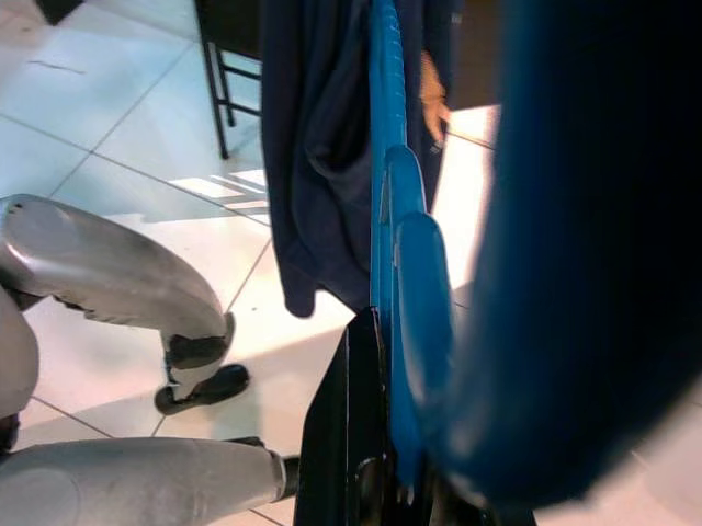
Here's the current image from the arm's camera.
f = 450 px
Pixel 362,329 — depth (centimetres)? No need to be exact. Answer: Roughly 9cm from the viewpoint.
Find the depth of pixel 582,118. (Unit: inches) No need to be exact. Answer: The depth is 3in.
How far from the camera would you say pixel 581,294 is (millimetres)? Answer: I'd say 77mm.
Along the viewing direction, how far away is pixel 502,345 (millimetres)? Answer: The camera is 78mm from pixel 502,345.
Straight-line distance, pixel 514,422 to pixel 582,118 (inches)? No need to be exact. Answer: Somewhere around 2in.
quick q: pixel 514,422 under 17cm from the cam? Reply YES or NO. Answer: YES
